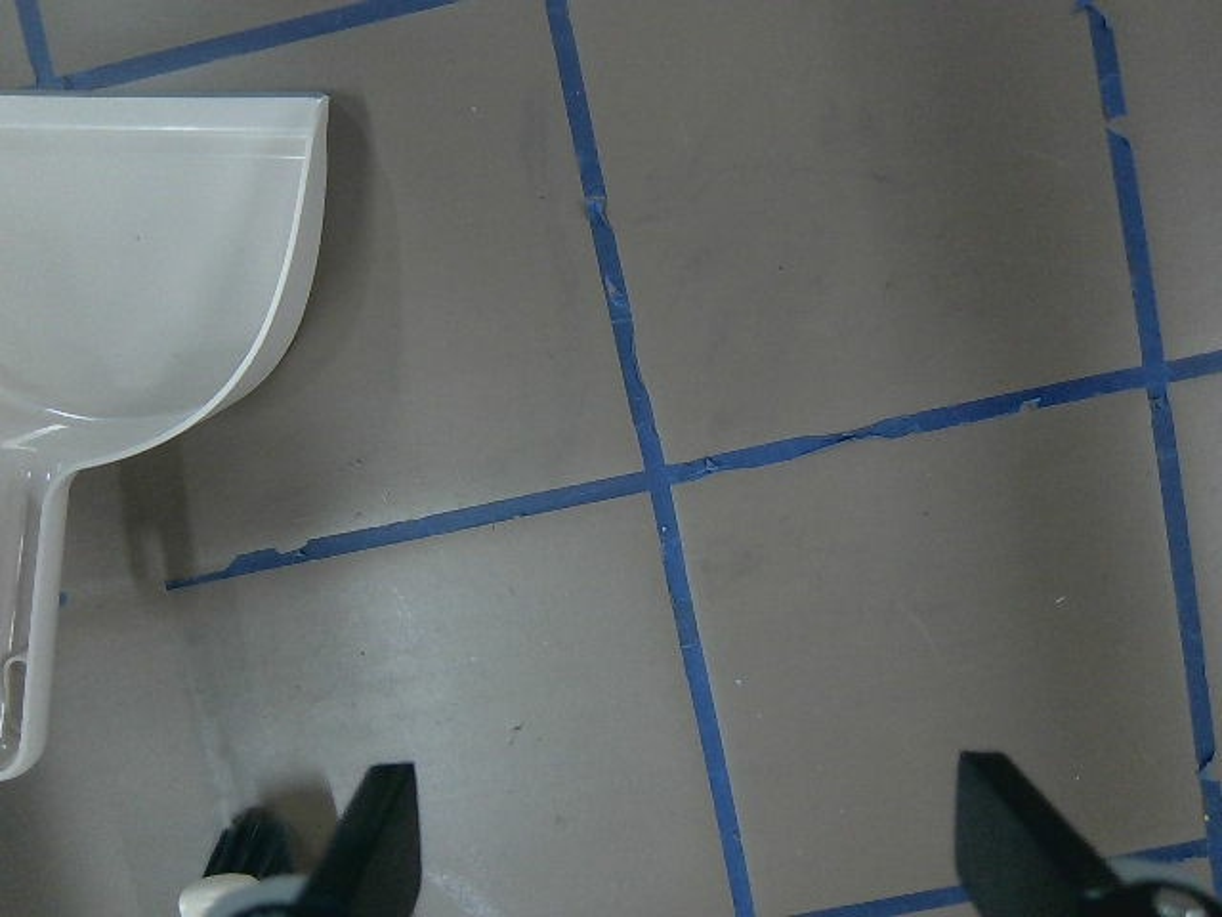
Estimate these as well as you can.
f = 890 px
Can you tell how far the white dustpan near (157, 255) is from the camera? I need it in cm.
42.3
